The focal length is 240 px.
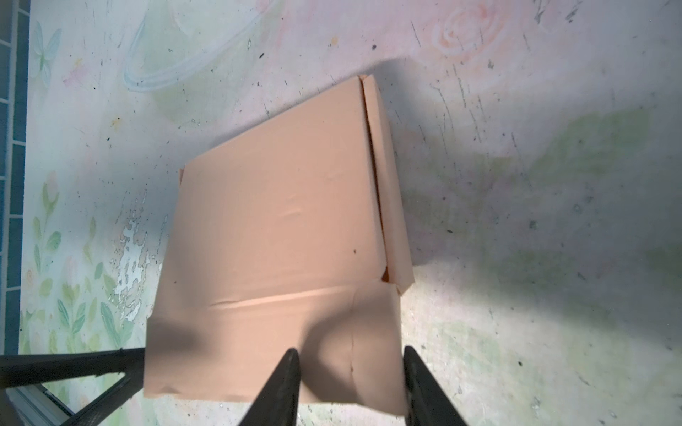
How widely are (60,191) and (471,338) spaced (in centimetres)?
55.0

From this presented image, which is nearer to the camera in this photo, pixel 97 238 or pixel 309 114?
pixel 309 114

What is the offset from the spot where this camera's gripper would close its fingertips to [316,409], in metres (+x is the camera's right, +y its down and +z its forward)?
(-0.022, 0.082, 0.087)

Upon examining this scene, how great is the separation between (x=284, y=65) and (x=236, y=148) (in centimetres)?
8.7

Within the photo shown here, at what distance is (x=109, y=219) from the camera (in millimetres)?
302

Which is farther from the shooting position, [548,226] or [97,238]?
[97,238]

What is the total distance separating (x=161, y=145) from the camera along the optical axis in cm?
26.1

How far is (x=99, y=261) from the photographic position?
31.1 cm

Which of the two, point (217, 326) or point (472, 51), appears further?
point (472, 51)

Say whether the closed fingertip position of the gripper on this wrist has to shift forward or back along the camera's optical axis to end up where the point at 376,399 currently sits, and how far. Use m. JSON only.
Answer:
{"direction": "back", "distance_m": 0.017}

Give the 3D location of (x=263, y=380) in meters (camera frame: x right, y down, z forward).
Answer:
(-0.037, 0.064, 0.105)

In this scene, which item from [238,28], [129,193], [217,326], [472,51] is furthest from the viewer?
[129,193]

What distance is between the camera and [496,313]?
0.14 meters

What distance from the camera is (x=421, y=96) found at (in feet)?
0.51

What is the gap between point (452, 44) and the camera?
0.15m

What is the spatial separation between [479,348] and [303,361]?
10.7 cm

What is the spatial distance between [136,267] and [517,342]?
0.37 metres

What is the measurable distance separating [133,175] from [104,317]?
0.580ft

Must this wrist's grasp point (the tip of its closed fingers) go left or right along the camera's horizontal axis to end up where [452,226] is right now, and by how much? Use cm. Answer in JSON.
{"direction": "right", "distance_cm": 6.5}

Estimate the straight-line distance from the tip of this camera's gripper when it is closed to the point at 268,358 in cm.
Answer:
3.5

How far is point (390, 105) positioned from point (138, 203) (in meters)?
0.30

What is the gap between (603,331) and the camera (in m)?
0.12

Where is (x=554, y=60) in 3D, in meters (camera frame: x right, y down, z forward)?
(0.110, -0.081, 0.128)

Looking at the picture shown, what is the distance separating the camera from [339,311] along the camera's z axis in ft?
0.30

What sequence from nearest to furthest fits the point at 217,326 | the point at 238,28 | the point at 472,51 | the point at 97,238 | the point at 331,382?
1. the point at 331,382
2. the point at 217,326
3. the point at 472,51
4. the point at 238,28
5. the point at 97,238

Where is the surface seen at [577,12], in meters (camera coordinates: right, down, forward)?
(0.119, -0.102, 0.125)

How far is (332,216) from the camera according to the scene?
0.351ft
